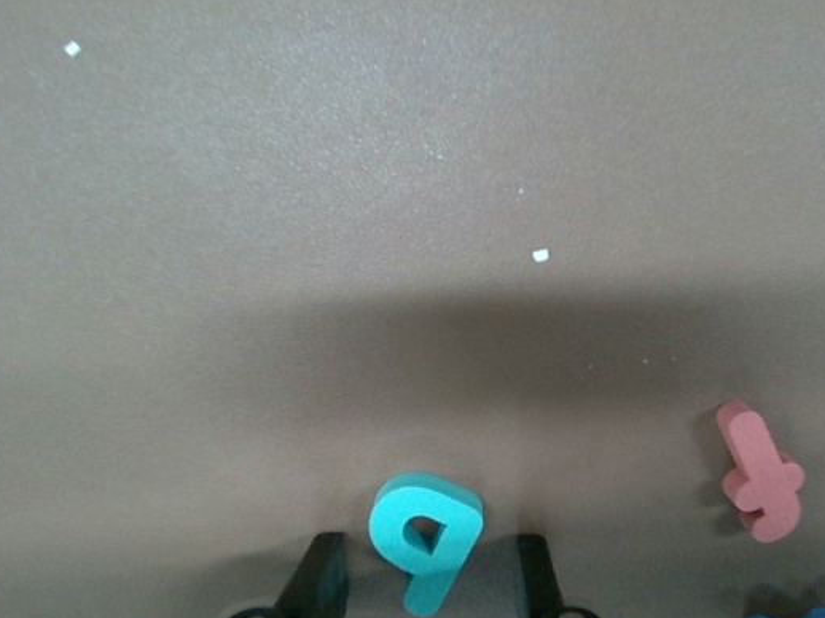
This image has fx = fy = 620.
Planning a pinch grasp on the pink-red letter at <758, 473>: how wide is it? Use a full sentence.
Measured across, the pink-red letter at <758, 473> comes to 0.016 meters.

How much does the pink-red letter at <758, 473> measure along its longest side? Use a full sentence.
The real-world length of the pink-red letter at <758, 473> comes to approximately 0.034 meters.

